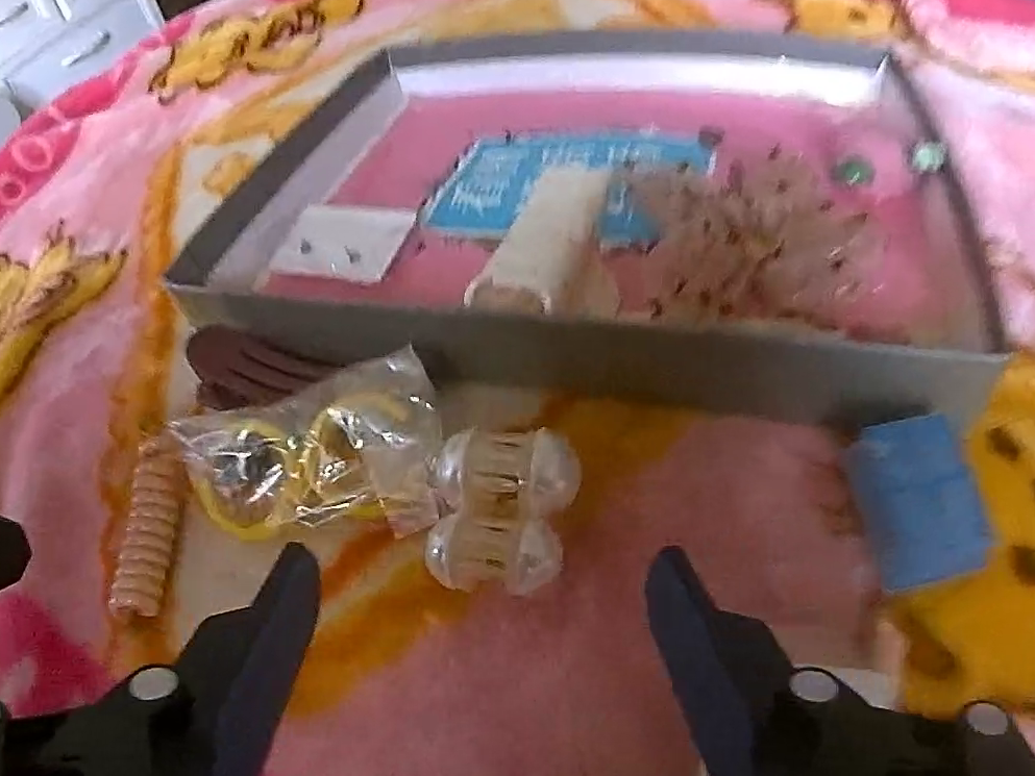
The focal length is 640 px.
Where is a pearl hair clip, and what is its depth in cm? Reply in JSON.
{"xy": [499, 512], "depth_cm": 15.3}
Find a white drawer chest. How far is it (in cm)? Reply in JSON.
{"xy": [39, 6], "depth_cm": 97.2}
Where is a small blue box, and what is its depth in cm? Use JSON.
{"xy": [915, 512], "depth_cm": 12.9}
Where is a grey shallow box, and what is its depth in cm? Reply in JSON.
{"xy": [591, 365], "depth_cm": 18.9}
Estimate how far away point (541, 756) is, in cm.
13.4
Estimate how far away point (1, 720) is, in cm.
6.0
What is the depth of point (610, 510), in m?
0.175
